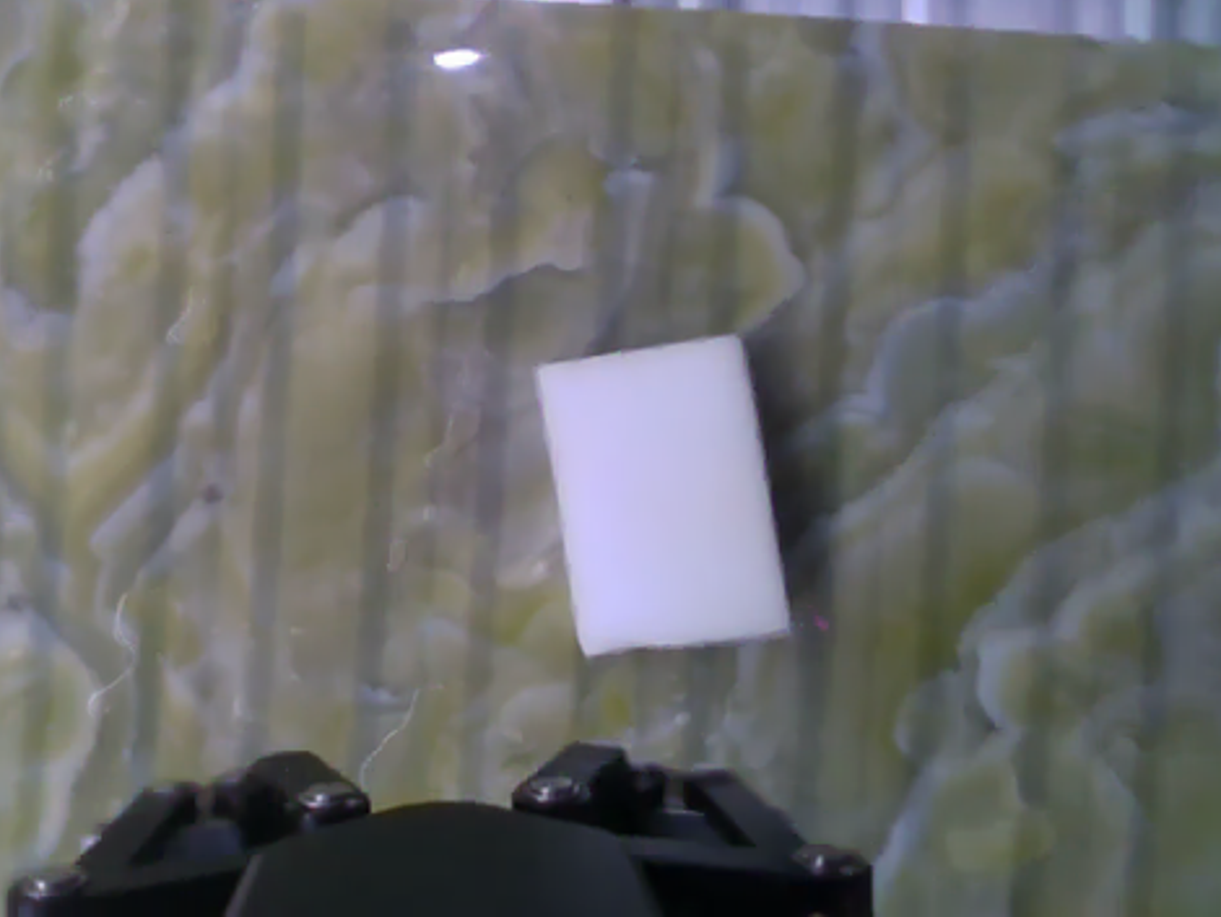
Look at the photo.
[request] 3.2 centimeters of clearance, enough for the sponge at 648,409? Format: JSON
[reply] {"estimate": false}
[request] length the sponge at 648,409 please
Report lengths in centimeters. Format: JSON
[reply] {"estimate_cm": 9.6}
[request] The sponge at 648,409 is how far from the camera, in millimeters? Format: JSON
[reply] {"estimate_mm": 380}
